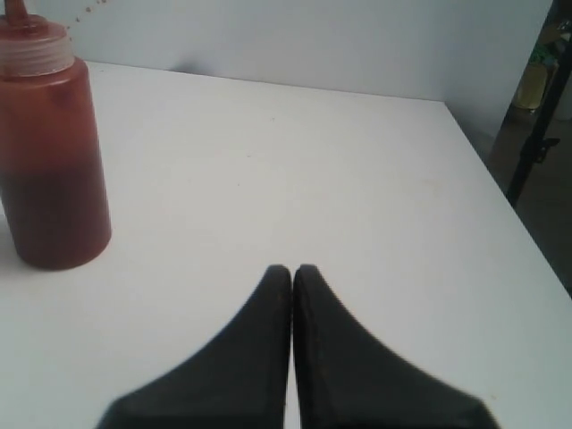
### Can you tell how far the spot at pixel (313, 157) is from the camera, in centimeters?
54.5 cm

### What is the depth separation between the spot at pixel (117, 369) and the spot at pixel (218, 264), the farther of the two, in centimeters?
8.7 cm

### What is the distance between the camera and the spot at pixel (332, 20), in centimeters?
67.3 cm

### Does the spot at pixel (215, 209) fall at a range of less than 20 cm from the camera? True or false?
False

